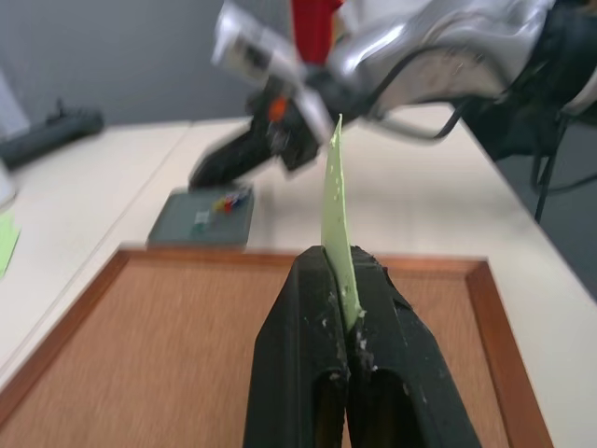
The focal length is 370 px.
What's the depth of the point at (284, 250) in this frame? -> 12.1 inches.
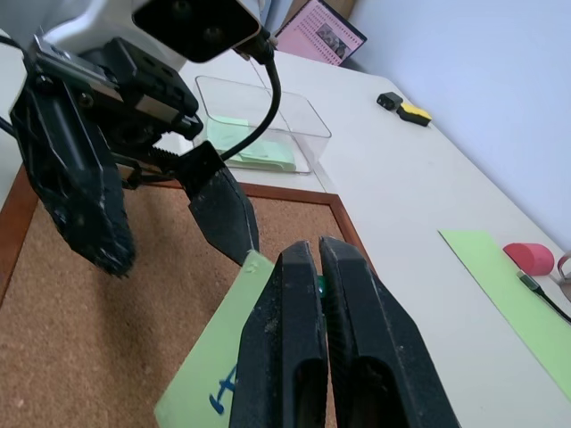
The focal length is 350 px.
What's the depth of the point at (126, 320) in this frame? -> 8.3 inches.
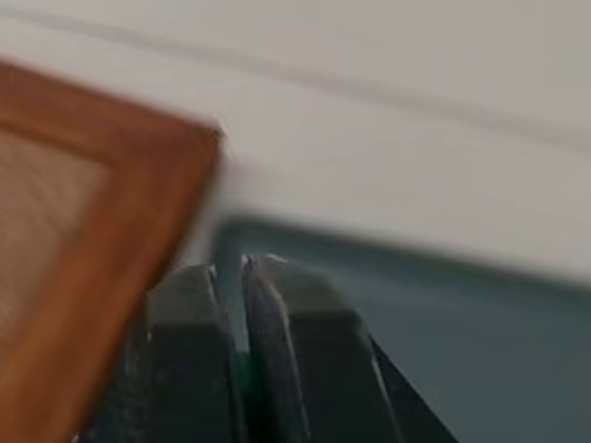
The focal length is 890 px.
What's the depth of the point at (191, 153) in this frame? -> 7.6 inches.
